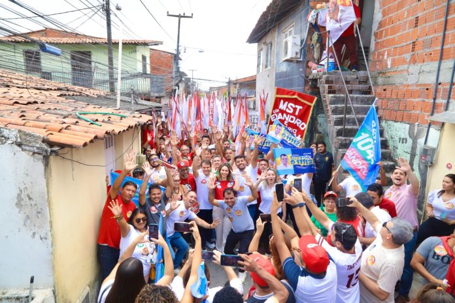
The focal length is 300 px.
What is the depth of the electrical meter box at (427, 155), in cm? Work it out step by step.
Edge pixels: (429, 145), (425, 164)
Actual span ≈ 34.2 cm
Span in pixels = √((429 - 425)² + (164 - 145)²) = 19 px
Distance = focal length · actual span / span in pixels = 300 · 34.2 / 19 = 540.0 cm
